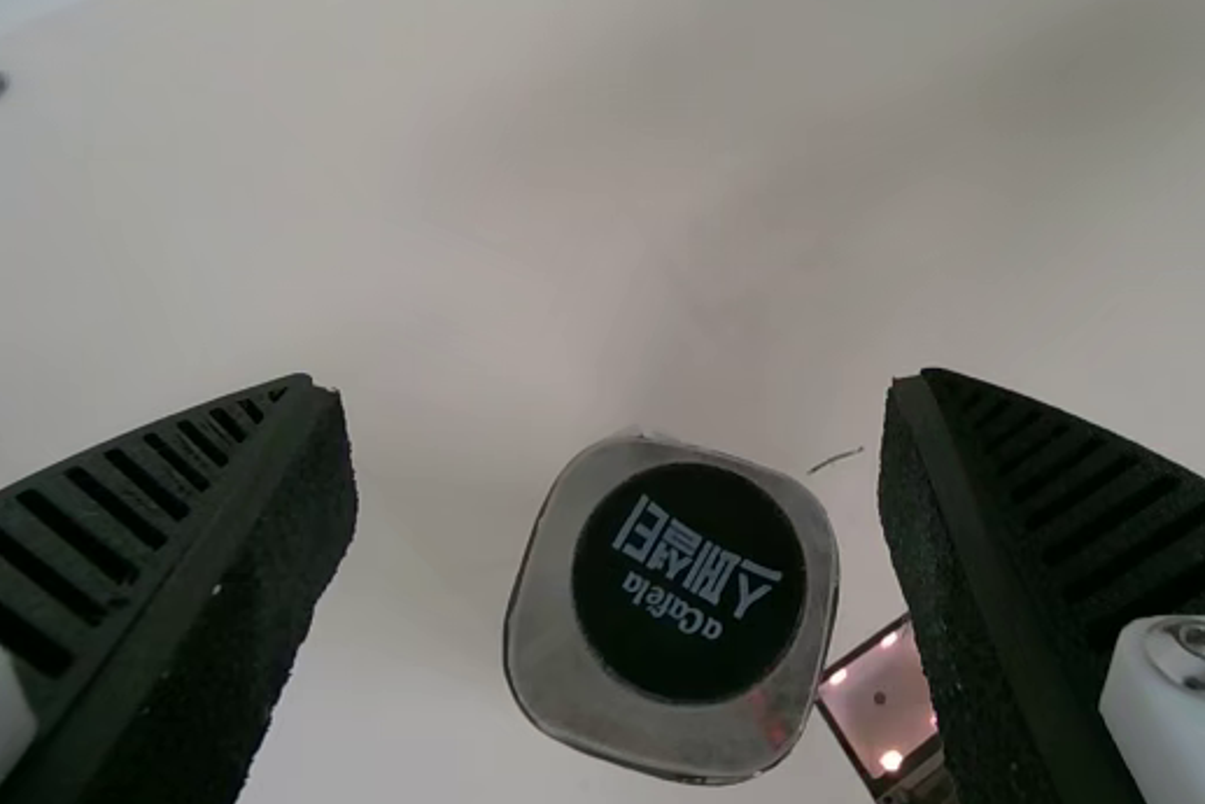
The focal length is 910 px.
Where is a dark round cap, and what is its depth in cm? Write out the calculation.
Position in the image: (691, 586)
Endpoints: (688, 464), (688, 702)
Size in the image = 702 - 464 = 238 px
Actual size ≈ 3.7 cm
Depth = focal length * actual size / size in the image = 910 * 3.7 / 238 = 14.1 cm
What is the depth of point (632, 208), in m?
0.355
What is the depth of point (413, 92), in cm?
36.7
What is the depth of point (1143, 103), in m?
0.385
